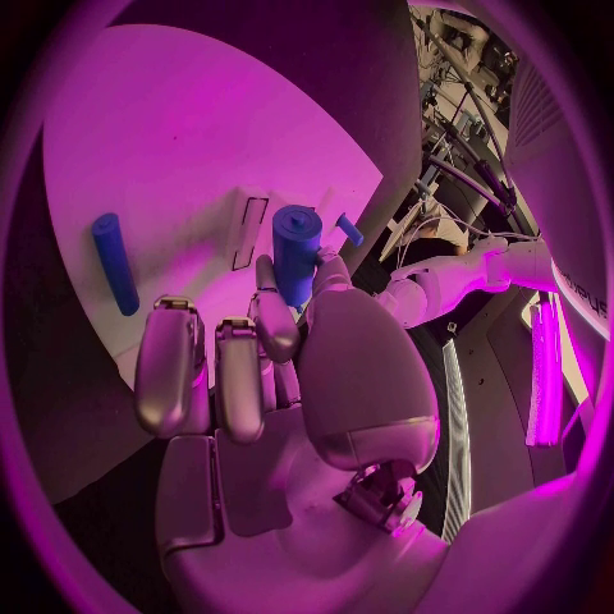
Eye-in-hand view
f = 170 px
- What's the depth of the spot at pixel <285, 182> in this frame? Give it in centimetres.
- 12.8 cm
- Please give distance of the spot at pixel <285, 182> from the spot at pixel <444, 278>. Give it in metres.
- 0.376 m
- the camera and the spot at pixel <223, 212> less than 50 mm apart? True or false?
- false
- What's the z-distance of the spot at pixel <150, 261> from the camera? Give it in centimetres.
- 8.2 cm
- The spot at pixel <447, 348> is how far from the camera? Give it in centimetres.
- 239.1 cm
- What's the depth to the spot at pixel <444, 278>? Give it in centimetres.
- 30.5 cm
